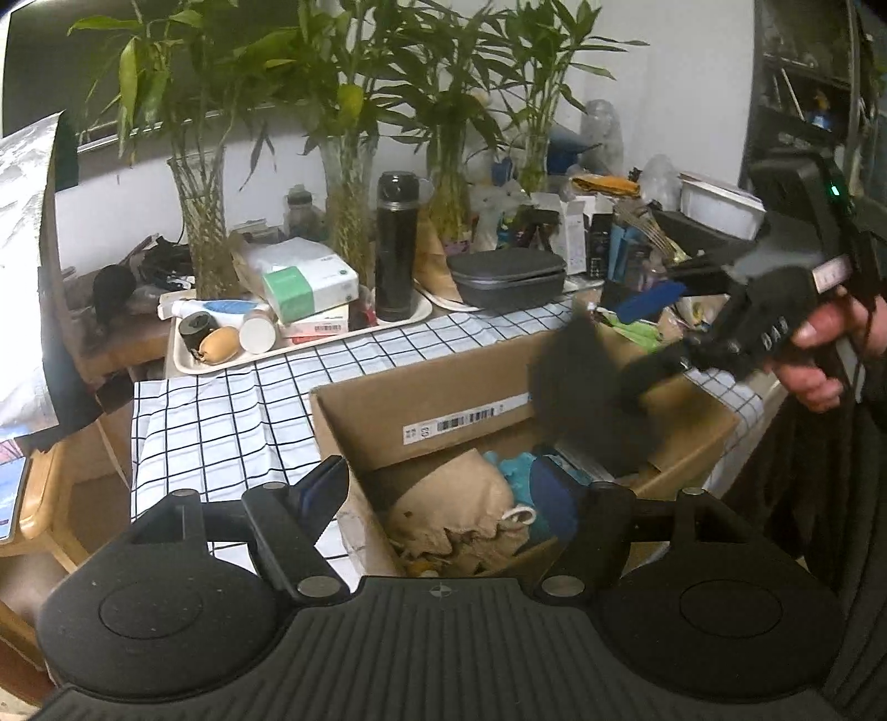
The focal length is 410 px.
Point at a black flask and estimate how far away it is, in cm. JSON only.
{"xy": [397, 244], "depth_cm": 59.3}
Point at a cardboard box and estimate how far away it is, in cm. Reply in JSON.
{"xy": [422, 400], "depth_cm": 29.3}
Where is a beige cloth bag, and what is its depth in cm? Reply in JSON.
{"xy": [455, 511], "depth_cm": 23.8}
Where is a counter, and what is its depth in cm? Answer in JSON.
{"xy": [222, 422], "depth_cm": 44.1}
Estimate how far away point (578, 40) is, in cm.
61.8
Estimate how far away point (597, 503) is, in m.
0.093
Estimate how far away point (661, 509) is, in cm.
8.7
